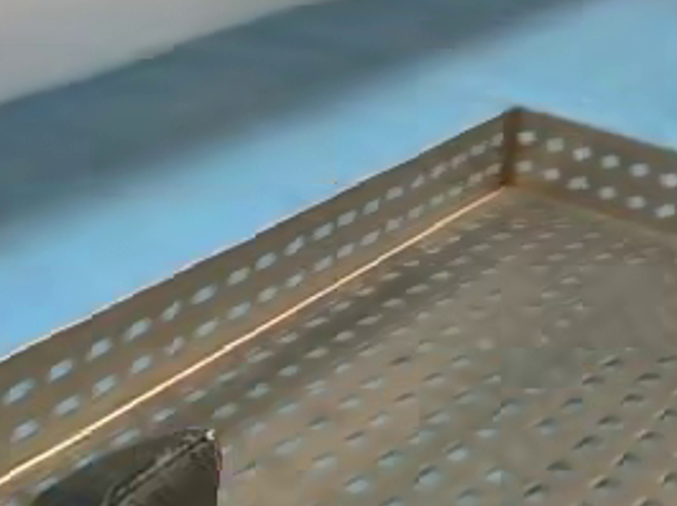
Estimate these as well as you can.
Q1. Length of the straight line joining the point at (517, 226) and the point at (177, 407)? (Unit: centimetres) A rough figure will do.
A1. 19 centimetres

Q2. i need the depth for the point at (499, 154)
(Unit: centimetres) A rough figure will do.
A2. 47 centimetres

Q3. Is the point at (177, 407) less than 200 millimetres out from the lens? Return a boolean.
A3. false

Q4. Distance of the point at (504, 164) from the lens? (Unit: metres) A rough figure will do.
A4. 0.48 metres

